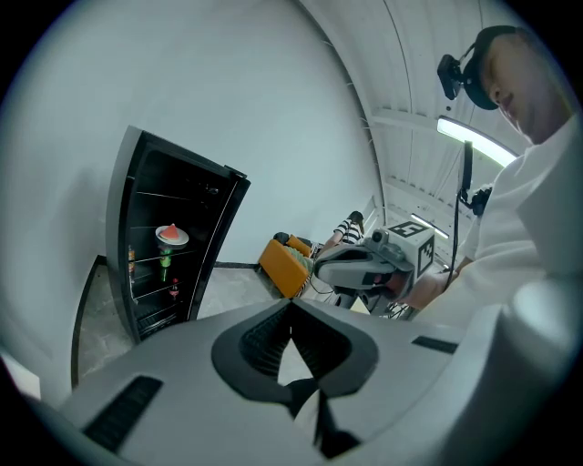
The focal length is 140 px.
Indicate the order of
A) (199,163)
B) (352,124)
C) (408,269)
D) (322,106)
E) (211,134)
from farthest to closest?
(352,124), (322,106), (211,134), (199,163), (408,269)

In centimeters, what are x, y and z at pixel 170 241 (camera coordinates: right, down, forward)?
(-52.4, 3.7, 48.3)

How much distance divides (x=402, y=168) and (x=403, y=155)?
400mm

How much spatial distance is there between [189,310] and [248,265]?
1085 millimetres

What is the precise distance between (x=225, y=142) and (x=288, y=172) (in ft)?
2.252

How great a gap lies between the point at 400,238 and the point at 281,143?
4.308ft

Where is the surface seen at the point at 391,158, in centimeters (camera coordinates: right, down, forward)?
(202.1, -151.5, 224.2)

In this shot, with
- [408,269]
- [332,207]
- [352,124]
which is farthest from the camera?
[332,207]

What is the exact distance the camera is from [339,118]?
53.08 inches

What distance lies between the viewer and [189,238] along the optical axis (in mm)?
589

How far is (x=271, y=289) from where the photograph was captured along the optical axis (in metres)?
1.686

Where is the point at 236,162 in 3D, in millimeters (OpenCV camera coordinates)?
(-456, -583, 1016)

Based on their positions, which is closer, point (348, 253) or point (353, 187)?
point (348, 253)

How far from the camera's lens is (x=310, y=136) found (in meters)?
1.277

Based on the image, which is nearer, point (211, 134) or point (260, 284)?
point (211, 134)

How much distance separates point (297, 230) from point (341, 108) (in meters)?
1.716

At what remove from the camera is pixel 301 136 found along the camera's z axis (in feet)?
4.016

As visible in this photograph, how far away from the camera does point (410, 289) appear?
0.566 feet

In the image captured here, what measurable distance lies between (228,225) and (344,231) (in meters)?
1.036

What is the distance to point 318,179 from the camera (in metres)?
1.705

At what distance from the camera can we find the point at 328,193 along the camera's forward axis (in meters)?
1.975

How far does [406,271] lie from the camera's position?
0.160 metres

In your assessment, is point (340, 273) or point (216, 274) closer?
point (340, 273)
